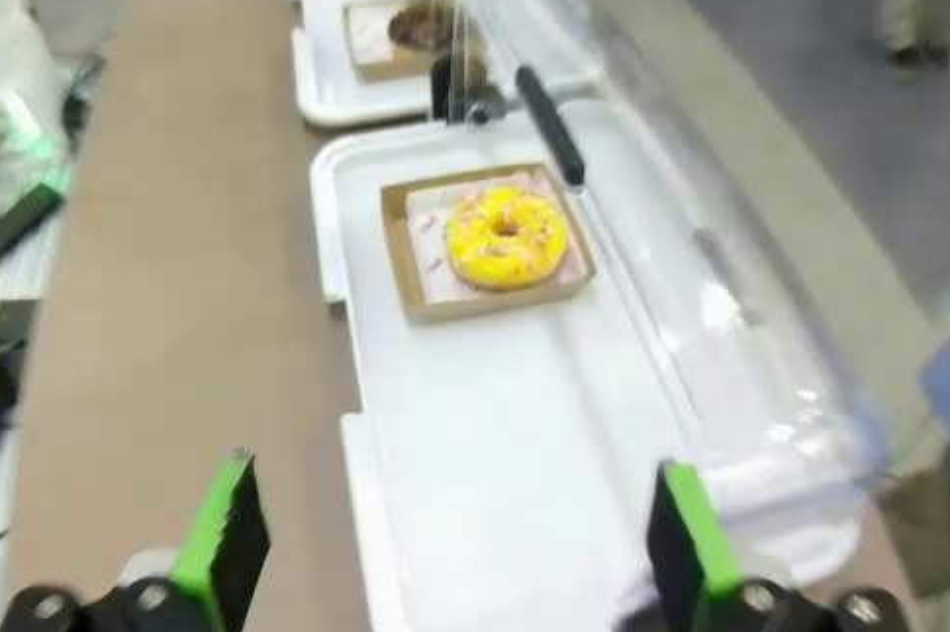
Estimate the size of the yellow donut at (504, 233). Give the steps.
Real size ≈ 9.1 cm
Edge pixels: (445, 239), (567, 239)
Size in pixels = 567 - 445 = 122 px
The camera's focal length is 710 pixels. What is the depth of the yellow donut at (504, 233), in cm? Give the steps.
Depth = focal length × real size / size in pixels = 710 × 9.1 / 122 = 53.0 cm
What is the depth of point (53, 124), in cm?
93.7
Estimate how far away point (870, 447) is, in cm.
27.2
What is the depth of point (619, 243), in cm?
30.5
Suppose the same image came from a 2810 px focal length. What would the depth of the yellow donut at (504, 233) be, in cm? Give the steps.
Depth = focal length × real size / size in pixels = 2810 × 9.1 / 122 = 209.6 cm
